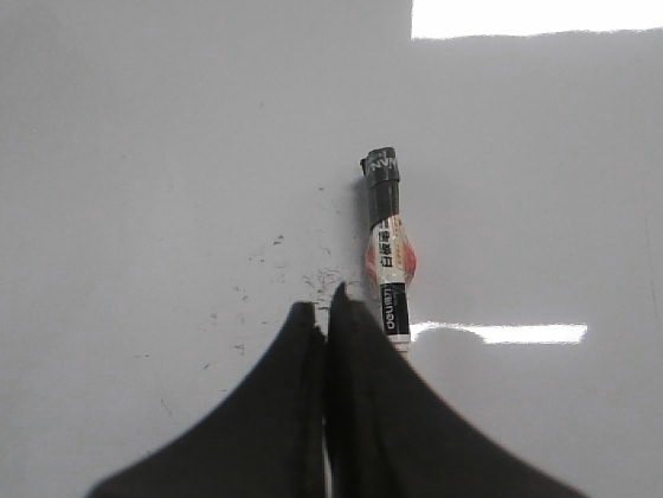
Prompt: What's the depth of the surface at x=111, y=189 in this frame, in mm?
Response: 364 millimetres

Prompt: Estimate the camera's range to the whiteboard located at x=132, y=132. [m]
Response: 0.37 metres

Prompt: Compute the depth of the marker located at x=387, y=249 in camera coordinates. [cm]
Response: 32 centimetres

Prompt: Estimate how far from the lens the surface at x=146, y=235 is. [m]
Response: 0.36 metres

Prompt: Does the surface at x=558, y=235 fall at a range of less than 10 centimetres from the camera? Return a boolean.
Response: False

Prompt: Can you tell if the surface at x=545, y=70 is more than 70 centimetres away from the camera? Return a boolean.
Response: False

